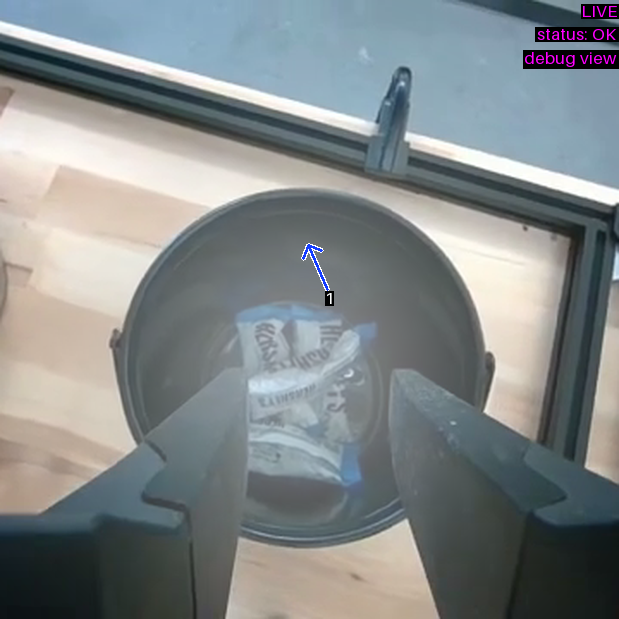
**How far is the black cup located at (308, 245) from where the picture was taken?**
28.3 cm

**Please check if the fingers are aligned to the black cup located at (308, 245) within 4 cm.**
yep

